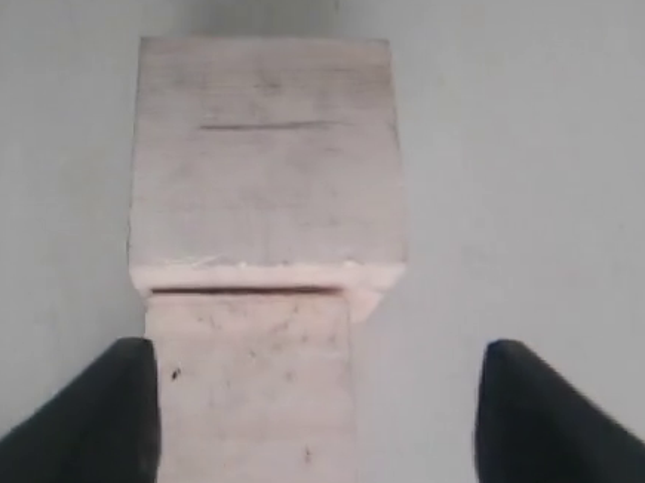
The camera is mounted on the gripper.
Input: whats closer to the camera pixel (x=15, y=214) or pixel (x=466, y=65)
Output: pixel (x=15, y=214)
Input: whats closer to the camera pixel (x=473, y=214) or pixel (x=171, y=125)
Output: pixel (x=171, y=125)
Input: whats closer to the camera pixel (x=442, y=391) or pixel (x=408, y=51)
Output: pixel (x=442, y=391)
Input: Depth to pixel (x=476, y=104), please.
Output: approx. 12.7 inches
